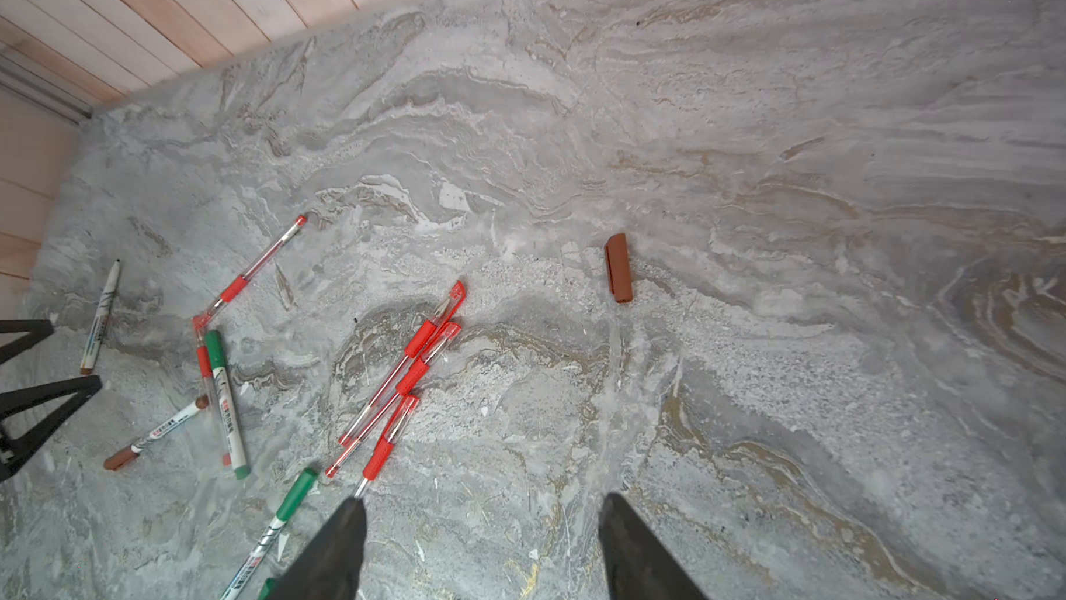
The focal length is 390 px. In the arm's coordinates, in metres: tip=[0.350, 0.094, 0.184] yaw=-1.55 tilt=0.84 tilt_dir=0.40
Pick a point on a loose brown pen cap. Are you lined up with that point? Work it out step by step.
Loose brown pen cap: at (617, 268)
Spot straight below the gripper: (581, 458)
Error right in the picture ≈ 0.034 m
Error up in the picture ≈ 0.109 m
Picture right, in the arm's axes = (cos(yaw), sin(yaw)) = (cos(-1.55), sin(-1.55)) = (0.021, -1.000)
Picture up, in the arm's axes = (-sin(yaw), cos(yaw)) = (1.000, 0.021)
Move = error right · picture right + error up · picture up = 0.034 · (0.021, -1.000) + 0.109 · (1.000, 0.021) = (0.110, -0.032) m
Goal = tip + move = (0.350, 0.094) + (0.110, -0.032) = (0.460, 0.062) m
Length of the move = √(0.110² + (-0.032)²) = 0.115 m
Lined up (within 0.02 m)? 0.115 ≥ 0.02, so no
